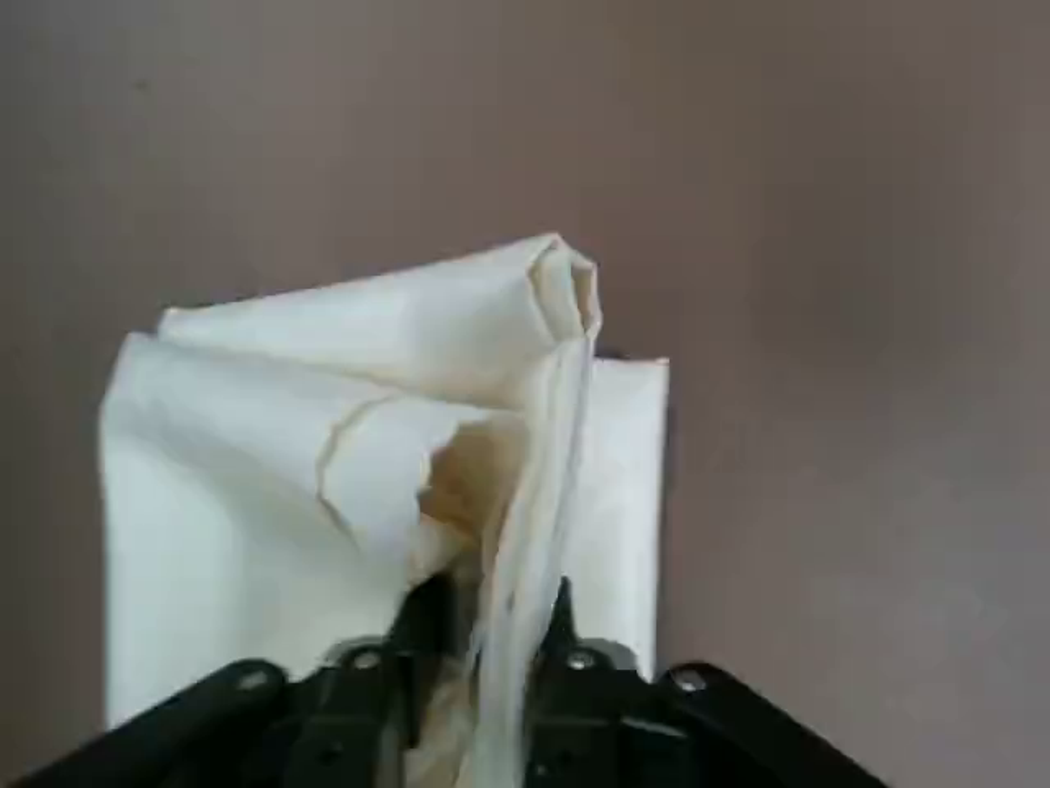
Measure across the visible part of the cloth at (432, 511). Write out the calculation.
Physical size ≈ 16.6 cm
Edge pixels: (105, 511), (657, 511)
Size in pixels = 657 - 105 = 552 px
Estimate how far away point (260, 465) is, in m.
0.159
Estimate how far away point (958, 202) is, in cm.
26.7
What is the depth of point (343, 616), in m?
0.174
